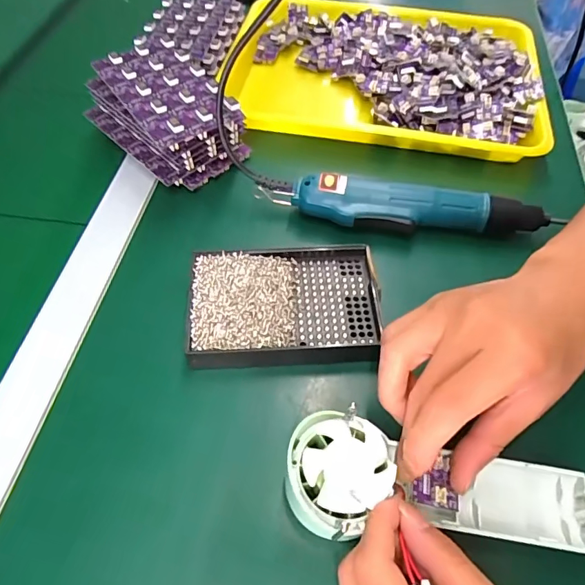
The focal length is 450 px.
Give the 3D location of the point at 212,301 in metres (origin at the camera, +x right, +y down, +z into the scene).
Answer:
(-0.057, 0.007, 0.321)

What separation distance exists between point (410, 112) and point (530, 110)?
0.376 feet

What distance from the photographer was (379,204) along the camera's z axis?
1.230 ft

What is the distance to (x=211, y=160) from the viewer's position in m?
0.418

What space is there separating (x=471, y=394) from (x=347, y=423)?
80 mm

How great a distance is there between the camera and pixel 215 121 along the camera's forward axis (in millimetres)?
370

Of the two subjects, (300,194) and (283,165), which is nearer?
(300,194)

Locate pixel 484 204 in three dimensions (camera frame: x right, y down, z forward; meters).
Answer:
(0.156, -0.071, 0.372)

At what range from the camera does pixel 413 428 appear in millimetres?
224

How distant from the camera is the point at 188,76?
1.344 ft

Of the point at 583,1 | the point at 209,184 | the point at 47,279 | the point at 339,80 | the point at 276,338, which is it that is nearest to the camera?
the point at 276,338

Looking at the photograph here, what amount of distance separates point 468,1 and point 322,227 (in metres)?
0.522

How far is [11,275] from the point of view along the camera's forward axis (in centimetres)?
102.6

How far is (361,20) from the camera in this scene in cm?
52.4

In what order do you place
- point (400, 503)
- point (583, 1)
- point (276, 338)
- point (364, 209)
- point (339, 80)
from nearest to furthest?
point (400, 503) → point (276, 338) → point (364, 209) → point (339, 80) → point (583, 1)

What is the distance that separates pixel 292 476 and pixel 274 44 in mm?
494

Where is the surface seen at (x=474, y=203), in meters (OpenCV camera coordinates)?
(0.148, -0.072, 0.372)

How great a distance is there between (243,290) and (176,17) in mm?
370

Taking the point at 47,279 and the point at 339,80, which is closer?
the point at 339,80

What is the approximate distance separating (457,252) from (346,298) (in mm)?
127

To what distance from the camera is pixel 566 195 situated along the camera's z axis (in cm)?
40.3

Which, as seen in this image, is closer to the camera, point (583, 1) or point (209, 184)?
point (209, 184)

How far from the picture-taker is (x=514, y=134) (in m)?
0.443
